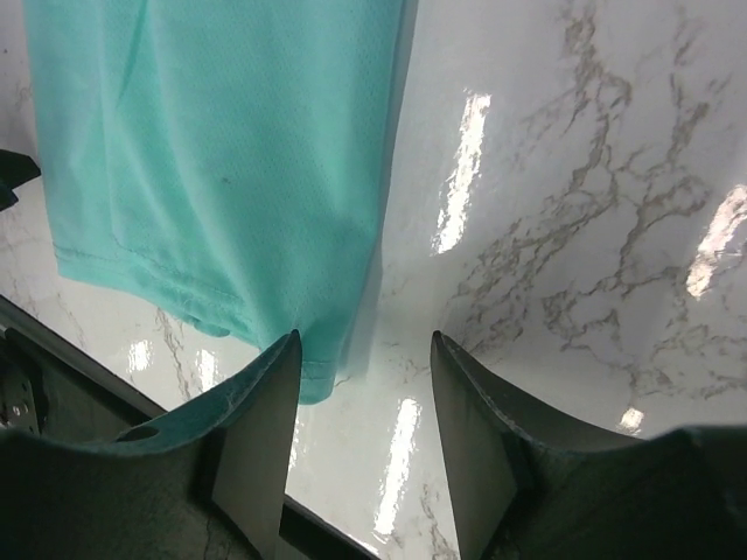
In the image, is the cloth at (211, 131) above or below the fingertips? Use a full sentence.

The cloth at (211, 131) appears above the fingertips in the image.

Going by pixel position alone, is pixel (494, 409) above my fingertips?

No.

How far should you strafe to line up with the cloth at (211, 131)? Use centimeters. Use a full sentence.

Centering the tool tip on the cloth at (211, 131) calls for a sideways translation of 5.3 cm left.

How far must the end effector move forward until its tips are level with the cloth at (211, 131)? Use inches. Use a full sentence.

Along the gripper's pointing direction, the cloth at (211, 131) lies ahead of the fingertips by 2.5 in.

